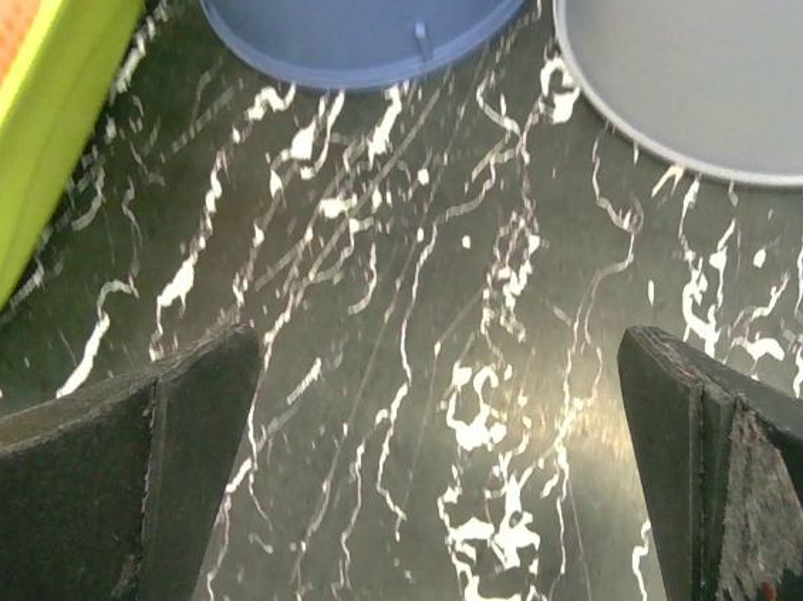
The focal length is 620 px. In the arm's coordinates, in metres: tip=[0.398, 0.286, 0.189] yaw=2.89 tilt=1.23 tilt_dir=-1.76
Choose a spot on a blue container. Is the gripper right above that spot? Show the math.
Blue container: at (351, 3)
Where the gripper would land: (502, 417)
Error right in the picture ≈ -0.070 m
Error up in the picture ≈ 0.210 m
Picture right, in the arm's axes = (cos(yaw), sin(yaw)) = (cos(2.89), sin(2.89)) = (-0.969, 0.249)
Picture up, in the arm's axes = (-sin(yaw), cos(yaw)) = (-0.249, -0.969)
Move = error right · picture right + error up · picture up = -0.070 · (-0.969, 0.249) + 0.210 · (-0.249, -0.969) = (0.016, -0.221) m
New position = tip + move = (0.398, 0.286) + (0.016, -0.221) = (0.414, 0.065) m
Length of the move = √(0.016² + (-0.221)²) = 0.222 m
Lined up (within 0.02 m)? 0.222 ≥ 0.02, so no
